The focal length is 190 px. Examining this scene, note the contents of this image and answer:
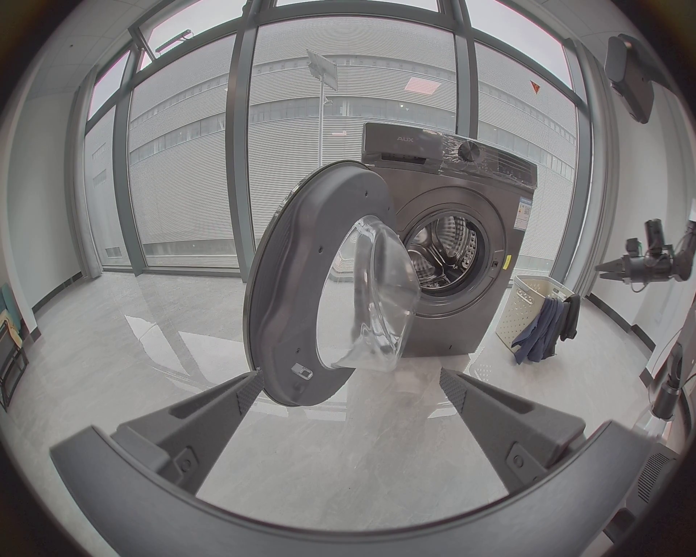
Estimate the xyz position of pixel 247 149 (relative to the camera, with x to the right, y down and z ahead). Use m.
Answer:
(-0.678, -0.871, 1.036)

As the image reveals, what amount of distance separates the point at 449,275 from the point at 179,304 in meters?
1.596

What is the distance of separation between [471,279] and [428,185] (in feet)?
1.209

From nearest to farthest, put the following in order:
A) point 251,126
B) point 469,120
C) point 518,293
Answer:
point 518,293 < point 469,120 < point 251,126

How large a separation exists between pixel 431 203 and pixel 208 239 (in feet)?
5.179

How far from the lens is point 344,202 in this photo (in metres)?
0.220

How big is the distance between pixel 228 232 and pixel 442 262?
1445 mm

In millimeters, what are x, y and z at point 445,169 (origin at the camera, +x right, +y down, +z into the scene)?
(264, -292, 431)

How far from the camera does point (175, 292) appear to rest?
1.127 metres

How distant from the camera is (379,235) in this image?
0.280 metres

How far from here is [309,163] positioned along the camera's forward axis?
109.0 cm

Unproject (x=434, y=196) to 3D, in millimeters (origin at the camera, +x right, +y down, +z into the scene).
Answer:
(244, -231, 477)

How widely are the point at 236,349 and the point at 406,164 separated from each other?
37.97 inches

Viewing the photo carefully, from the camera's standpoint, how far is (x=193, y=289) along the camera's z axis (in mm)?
1189

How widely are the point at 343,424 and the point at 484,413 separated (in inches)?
24.36

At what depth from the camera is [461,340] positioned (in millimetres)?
707

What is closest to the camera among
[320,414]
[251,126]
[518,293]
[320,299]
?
[320,299]

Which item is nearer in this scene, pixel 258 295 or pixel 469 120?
pixel 258 295

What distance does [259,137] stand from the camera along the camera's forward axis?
39.45 inches

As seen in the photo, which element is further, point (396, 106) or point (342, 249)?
point (396, 106)

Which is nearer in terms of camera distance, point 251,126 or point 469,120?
point 469,120

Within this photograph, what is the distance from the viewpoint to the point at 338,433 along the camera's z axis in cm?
48.4

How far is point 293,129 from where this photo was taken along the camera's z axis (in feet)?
3.238
